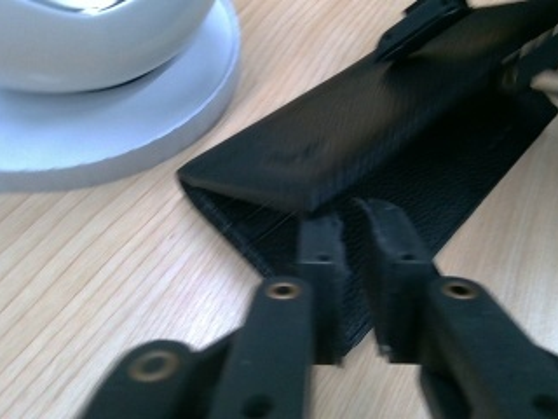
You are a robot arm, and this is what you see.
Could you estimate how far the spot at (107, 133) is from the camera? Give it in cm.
Approximately 16.7 cm.
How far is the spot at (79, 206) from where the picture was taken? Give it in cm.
Approximately 16.4 cm.
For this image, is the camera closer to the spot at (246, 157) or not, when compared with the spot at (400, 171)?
Yes.
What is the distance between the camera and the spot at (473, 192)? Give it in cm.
Approximately 17.5 cm.
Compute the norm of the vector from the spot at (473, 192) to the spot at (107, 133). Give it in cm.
Approximately 16.8 cm.
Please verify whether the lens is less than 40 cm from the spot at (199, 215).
Yes.
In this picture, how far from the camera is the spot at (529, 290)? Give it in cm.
Approximately 15.8 cm.
